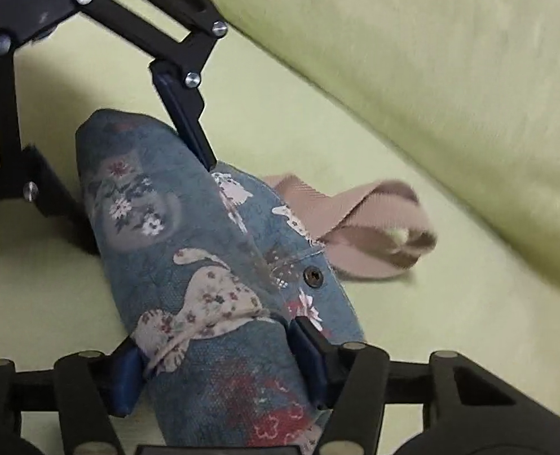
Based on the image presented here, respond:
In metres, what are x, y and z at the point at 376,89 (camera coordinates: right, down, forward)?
(0.125, -0.173, 0.503)

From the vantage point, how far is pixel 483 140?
0.447 meters

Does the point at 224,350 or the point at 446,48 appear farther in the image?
the point at 446,48

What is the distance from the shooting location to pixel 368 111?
0.524m

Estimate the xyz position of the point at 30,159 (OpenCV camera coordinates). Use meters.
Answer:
(-0.091, -0.026, 0.135)

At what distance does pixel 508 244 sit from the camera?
0.483 m

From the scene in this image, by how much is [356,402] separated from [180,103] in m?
0.131

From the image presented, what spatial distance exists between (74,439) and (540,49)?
1.681ft

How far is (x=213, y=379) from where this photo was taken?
100 mm

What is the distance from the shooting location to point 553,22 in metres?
0.355

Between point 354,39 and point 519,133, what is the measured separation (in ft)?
0.756

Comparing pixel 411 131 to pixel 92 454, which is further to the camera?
pixel 411 131

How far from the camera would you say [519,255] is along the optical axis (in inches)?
19.10

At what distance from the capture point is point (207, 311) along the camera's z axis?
11.1cm

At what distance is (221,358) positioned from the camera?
10.3 cm

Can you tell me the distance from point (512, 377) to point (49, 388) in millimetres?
301

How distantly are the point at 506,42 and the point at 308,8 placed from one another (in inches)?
10.17

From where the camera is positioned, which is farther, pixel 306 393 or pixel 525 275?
pixel 525 275

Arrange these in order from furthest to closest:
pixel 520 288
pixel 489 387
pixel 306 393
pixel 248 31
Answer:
pixel 248 31
pixel 520 288
pixel 306 393
pixel 489 387

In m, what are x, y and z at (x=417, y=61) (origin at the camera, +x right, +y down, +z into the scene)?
(0.168, -0.196, 0.457)

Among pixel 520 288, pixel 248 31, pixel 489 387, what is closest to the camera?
pixel 489 387

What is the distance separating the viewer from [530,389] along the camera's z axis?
0.877 ft

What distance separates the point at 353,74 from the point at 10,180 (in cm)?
46.4
